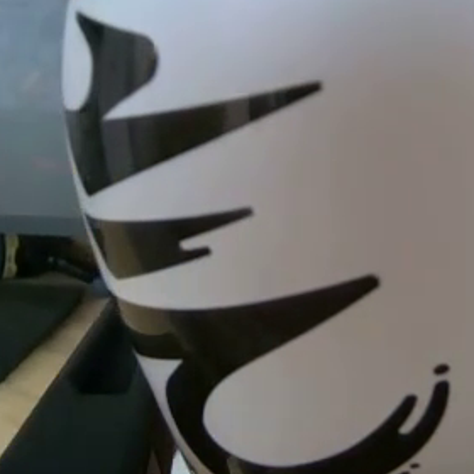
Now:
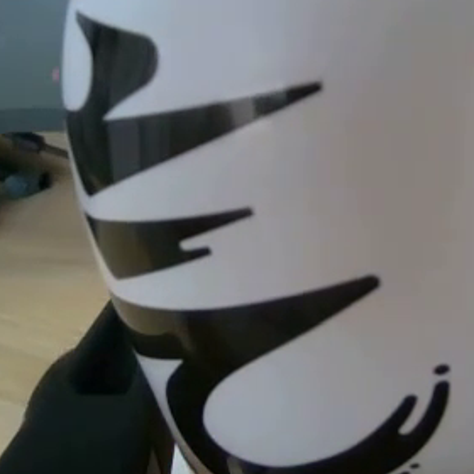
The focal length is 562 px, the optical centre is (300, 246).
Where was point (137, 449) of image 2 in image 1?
on the gripper
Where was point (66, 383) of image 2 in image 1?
on the gripper
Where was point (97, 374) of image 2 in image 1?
on the gripper
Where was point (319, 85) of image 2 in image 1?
moved
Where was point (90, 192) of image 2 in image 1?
on the gripper
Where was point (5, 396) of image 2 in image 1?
hidden
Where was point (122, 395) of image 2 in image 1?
on the gripper
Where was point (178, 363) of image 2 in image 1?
on the gripper
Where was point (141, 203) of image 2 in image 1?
on the gripper
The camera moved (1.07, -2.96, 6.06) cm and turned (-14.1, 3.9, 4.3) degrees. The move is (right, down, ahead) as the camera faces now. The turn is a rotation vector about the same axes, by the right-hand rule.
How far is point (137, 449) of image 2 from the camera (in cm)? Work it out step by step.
Same point in image 1: it moves with the camera, so can't triangulate
Estimated depth ≈ 7.4 cm
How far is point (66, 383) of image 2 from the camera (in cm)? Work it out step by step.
Same point in image 1: it moves with the camera, so can't triangulate
Estimated depth ≈ 8.3 cm
